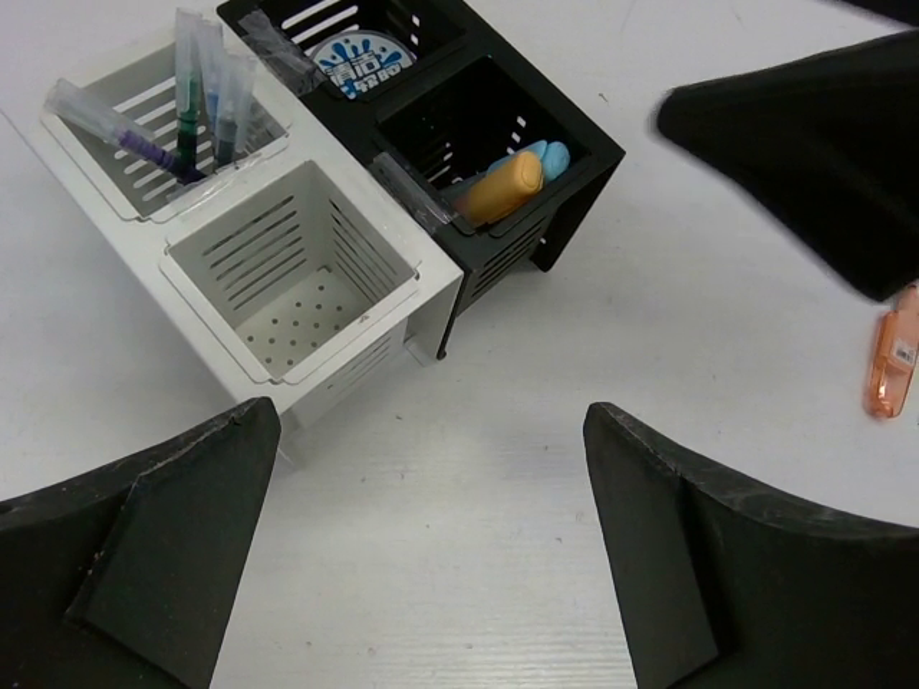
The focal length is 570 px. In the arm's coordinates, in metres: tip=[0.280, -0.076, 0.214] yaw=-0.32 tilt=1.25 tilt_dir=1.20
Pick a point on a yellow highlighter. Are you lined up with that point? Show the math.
Yellow highlighter: pixel (514, 183)
Spot straight below the gripper: (388, 497)
Offset right in the image ~ 0.046 m
Offset up in the image ~ 0.128 m
Image right, in the arm's axes = (cos(yaw), sin(yaw)) = (cos(-0.32), sin(-0.32)) = (0.949, -0.315)
Image up, in the arm's axes = (-sin(yaw), cos(yaw)) = (0.315, 0.949)
Move = offset right * image right + offset up * image up = 0.046 * (0.949, -0.315) + 0.128 * (0.315, 0.949) = (0.084, 0.107) m
New position = tip + move = (0.280, -0.076) + (0.084, 0.107) = (0.364, 0.031) m
Length of the move = sqrt(0.084**2 + 0.107**2) = 0.136 m
Lined up (within 0.02 m)? 0.136 >= 0.02, so no
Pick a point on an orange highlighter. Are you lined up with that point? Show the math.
Orange highlighter: pixel (898, 333)
Spot straight below the gripper: (388, 497)
Offset right in the image ~ 0.360 m
Offset up in the image ~ 0.117 m
Image right, in the arm's axes = (cos(yaw), sin(yaw)) = (cos(-0.32), sin(-0.32)) = (0.949, -0.315)
Image up, in the arm's axes = (-sin(yaw), cos(yaw)) = (0.315, 0.949)
Move = offset right * image right + offset up * image up = 0.360 * (0.949, -0.315) + 0.117 * (0.315, 0.949) = (0.378, -0.002) m
New position = tip + move = (0.280, -0.076) + (0.378, -0.002) = (0.658, -0.078) m
Length of the move = sqrt(0.378**2 + (-0.002)**2) = 0.378 m
Lined up (within 0.02 m)? 0.378 >= 0.02, so no
